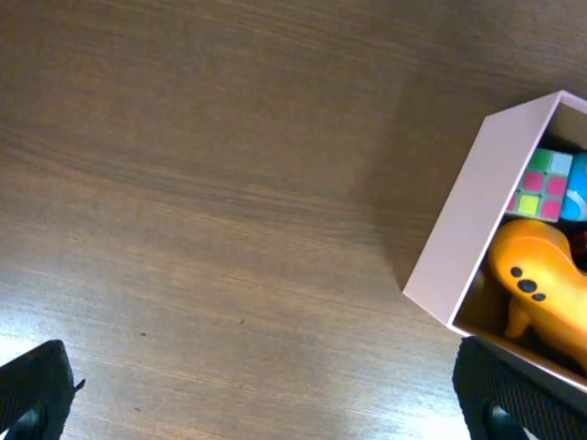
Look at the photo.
lateral correction for the pastel puzzle cube at (537, 196):
9 inches to the right
tool tip to the orange toy animal at (566, 303):
13 inches
the pastel puzzle cube at (537, 196) axial distance ahead of gripper:
9 inches
